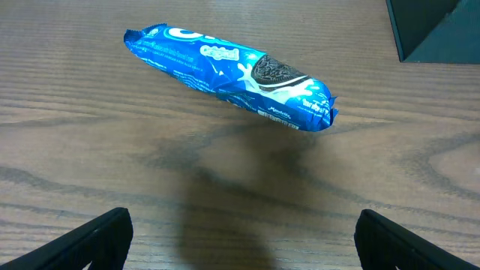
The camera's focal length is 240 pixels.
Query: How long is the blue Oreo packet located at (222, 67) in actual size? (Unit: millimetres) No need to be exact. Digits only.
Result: 183
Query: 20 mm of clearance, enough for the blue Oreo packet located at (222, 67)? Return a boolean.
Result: false
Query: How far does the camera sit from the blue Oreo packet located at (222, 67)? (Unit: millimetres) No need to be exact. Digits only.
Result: 194
